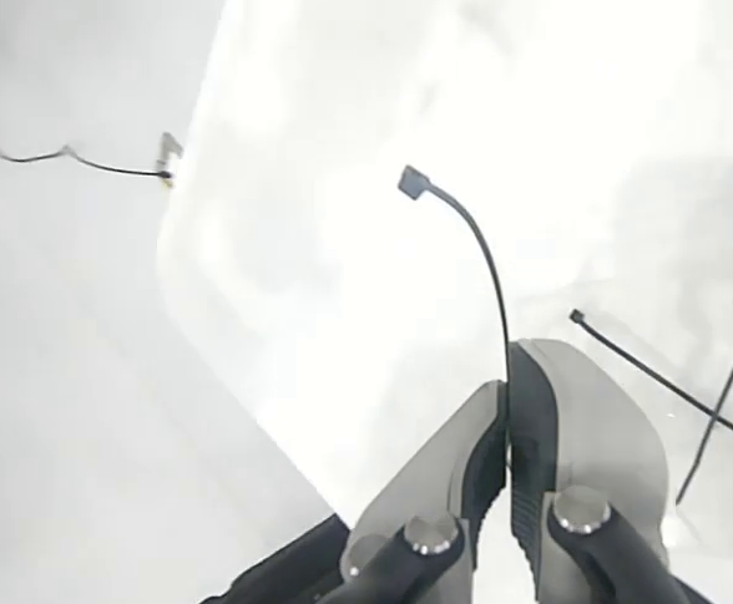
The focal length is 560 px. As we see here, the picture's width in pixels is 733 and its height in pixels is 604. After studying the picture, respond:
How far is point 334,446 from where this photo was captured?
12.08 inches

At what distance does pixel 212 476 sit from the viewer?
5.233 feet

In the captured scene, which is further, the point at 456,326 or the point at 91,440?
the point at 91,440

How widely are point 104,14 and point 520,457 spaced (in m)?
1.766

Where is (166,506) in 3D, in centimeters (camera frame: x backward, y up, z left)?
(-176.6, -61.8, 56.2)

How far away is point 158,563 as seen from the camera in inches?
72.09

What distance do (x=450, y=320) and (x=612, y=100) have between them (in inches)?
4.32

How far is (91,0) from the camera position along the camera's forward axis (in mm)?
1643

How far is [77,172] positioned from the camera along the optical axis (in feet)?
5.930

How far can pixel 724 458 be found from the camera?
17.2cm

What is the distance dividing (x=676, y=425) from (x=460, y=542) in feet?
0.478

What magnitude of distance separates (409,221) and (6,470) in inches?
101.77

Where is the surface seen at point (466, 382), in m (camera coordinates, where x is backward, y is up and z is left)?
(-0.246, -0.037, -0.047)

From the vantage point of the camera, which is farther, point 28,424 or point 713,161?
point 28,424

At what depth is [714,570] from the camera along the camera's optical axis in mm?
177

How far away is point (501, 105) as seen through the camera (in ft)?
0.732

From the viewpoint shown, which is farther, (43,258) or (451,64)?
(43,258)
